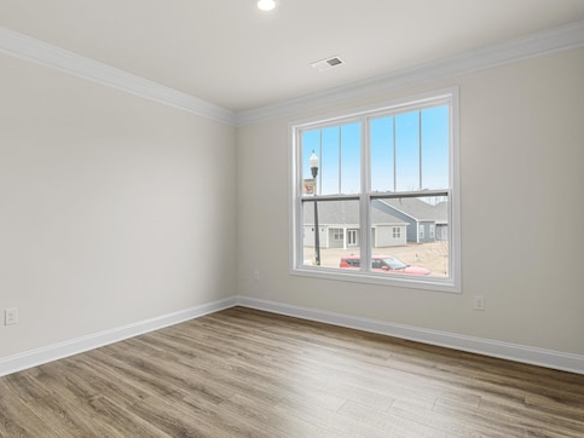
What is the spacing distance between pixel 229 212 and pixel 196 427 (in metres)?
3.16

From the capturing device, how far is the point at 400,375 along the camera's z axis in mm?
2804

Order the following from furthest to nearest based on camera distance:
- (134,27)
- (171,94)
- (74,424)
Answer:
(171,94) > (134,27) > (74,424)

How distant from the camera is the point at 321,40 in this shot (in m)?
2.99

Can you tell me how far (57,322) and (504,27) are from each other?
445cm

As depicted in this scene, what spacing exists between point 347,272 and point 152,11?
3122 millimetres

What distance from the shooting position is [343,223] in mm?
4282

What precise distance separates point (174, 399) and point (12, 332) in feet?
5.00

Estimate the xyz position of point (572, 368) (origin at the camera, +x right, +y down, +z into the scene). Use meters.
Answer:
(2.19, 1.17, 2.94)

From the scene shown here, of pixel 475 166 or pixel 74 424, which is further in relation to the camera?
pixel 475 166

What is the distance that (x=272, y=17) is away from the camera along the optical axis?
2.63m

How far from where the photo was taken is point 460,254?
343cm

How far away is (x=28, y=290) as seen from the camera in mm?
2805

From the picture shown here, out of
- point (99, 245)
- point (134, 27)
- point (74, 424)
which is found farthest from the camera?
point (99, 245)

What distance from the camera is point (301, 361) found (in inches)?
120

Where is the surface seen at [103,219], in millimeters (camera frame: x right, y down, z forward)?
(-1856, 6, 3363)

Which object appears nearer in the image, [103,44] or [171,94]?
[103,44]

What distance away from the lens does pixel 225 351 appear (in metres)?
3.24

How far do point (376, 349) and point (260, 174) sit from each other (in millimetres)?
2594

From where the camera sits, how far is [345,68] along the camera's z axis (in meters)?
3.56

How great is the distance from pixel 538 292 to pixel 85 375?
3.72 metres

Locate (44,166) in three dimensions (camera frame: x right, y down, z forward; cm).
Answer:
(-214, -45, 291)
